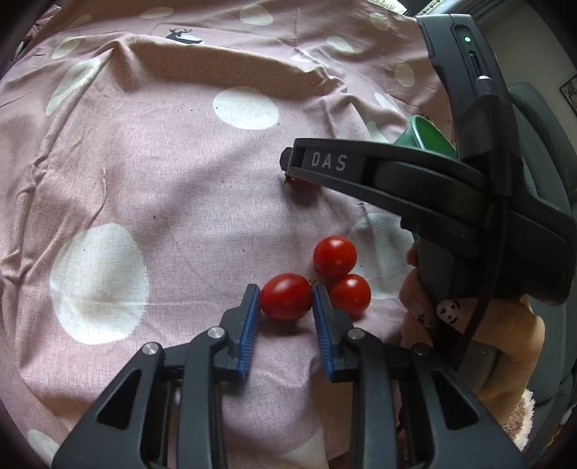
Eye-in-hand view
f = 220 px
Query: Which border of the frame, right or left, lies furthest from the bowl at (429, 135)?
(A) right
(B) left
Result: B
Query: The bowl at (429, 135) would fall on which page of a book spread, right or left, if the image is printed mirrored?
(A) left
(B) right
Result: A
